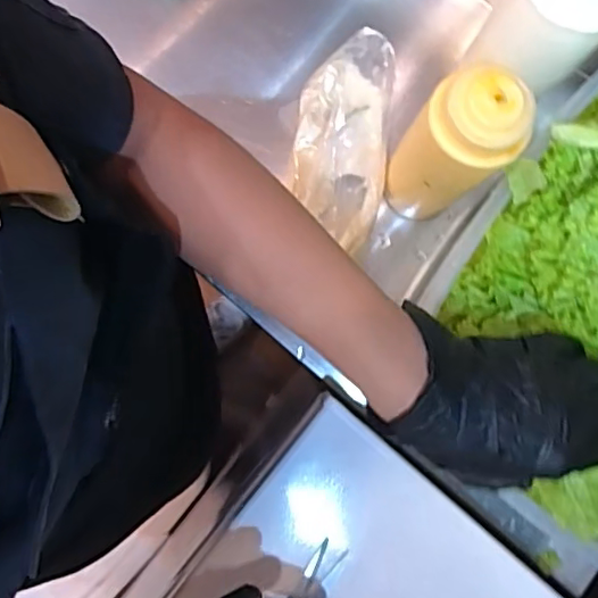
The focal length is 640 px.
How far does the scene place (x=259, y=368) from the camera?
131.1cm

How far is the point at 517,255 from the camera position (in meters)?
0.437

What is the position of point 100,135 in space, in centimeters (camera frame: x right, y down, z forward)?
(-9.9, -8.3, 30.9)

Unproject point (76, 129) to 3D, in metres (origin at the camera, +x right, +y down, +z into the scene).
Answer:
(-0.106, -0.083, 0.295)

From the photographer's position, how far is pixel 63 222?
0.866 feet

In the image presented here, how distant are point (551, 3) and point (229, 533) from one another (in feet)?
1.452

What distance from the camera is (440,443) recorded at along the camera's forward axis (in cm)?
34.3

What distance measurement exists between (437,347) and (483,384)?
3.3 cm

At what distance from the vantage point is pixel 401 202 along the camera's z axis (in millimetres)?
570

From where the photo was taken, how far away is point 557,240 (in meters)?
0.418

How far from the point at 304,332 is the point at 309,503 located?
0.225 metres

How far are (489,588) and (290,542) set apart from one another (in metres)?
0.152

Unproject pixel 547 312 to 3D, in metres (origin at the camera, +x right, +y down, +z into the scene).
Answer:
(0.161, 0.004, 0.420)

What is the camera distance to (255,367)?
1313mm

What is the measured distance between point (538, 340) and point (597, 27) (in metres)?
0.199

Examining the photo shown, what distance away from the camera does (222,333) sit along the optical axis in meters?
1.265

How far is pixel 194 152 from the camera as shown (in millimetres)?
334
